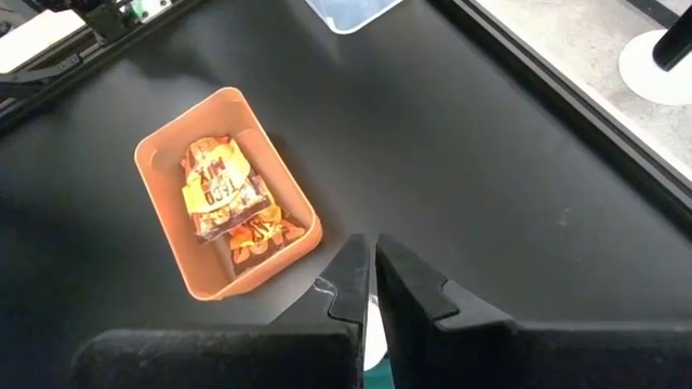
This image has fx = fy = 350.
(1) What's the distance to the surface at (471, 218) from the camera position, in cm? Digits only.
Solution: 34.1
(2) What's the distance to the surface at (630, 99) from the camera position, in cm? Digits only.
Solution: 120.1
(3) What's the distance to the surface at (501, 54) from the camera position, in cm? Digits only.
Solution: 38.8
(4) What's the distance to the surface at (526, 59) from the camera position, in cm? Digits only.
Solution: 36.9
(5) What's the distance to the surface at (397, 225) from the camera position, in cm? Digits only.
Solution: 35.1
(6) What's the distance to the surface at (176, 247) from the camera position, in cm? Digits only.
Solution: 31.4
